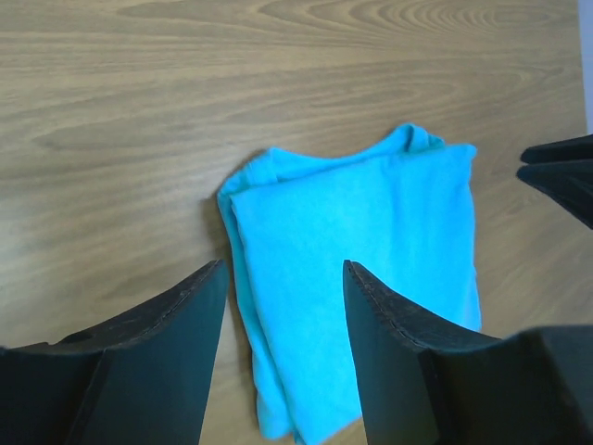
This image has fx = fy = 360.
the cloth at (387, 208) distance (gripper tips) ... 19.2 cm
